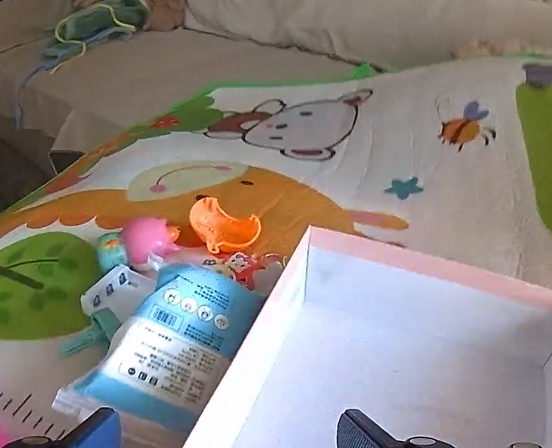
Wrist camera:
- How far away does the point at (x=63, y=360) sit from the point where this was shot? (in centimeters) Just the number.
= 29.7
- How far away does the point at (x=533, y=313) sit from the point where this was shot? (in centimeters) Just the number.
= 27.9
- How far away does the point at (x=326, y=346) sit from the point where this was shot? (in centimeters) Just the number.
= 31.4
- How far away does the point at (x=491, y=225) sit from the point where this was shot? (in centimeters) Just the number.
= 42.6
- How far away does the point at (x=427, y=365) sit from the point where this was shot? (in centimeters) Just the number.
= 30.2
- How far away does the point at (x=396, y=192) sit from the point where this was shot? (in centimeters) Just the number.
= 52.4
